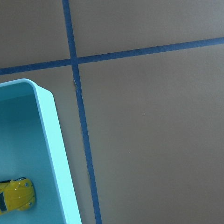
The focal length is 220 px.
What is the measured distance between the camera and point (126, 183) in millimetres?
362

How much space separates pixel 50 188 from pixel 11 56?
224mm

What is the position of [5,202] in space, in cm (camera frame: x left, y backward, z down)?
(16.1, -33.1, 13.7)

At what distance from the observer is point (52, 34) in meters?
0.344

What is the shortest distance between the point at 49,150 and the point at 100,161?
0.124 metres

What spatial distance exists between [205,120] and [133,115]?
0.121 m

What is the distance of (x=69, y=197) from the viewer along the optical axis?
0.310 m

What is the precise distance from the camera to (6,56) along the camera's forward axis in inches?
13.61

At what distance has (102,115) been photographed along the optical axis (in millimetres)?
354

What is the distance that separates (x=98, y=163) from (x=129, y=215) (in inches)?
4.10

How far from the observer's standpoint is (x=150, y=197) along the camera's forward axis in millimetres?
364

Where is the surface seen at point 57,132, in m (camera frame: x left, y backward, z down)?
(0.081, -0.323, 0.030)

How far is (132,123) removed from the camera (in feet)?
1.166

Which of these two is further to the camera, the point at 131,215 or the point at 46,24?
the point at 131,215

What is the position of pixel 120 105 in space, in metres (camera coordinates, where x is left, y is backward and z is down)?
(-0.014, -0.353, -0.010)

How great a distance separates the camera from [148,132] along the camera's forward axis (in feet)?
1.171

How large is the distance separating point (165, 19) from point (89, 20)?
4.80 inches

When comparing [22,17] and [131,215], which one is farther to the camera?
[131,215]

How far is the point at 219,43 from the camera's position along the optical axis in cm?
34.8

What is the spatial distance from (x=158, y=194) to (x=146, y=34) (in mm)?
267
